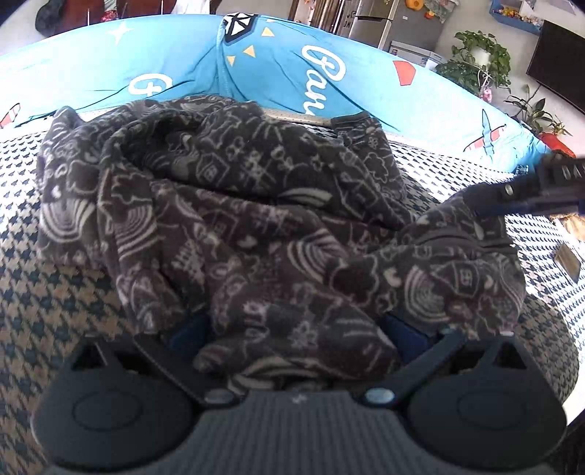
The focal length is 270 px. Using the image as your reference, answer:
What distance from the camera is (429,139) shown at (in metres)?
0.51

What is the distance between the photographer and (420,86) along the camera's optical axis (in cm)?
44.2

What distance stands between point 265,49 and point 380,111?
24.1 cm

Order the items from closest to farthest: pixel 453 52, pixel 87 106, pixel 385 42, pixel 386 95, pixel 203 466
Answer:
pixel 203 466, pixel 87 106, pixel 386 95, pixel 453 52, pixel 385 42

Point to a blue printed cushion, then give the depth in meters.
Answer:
(329, 73), 0.393 meters

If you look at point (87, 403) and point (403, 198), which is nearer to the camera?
point (87, 403)

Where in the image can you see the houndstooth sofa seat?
[55, 300]

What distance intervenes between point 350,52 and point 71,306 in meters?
0.53

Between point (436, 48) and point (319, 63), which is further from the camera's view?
point (436, 48)

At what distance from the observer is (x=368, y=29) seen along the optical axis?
1.76 m

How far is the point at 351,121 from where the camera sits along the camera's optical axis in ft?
1.13

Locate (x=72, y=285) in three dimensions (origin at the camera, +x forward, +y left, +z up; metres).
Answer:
(0.139, 0.156, -0.023)

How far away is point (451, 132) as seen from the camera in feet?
1.67

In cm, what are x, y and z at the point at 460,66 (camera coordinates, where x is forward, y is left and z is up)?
(126.5, -108.9, 125.0)

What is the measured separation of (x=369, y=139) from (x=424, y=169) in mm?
146

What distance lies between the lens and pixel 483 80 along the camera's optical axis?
1.21 meters

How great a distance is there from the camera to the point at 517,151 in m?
0.58

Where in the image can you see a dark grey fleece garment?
[234,219]

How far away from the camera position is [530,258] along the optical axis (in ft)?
1.04

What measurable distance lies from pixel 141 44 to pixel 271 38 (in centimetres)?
21.5
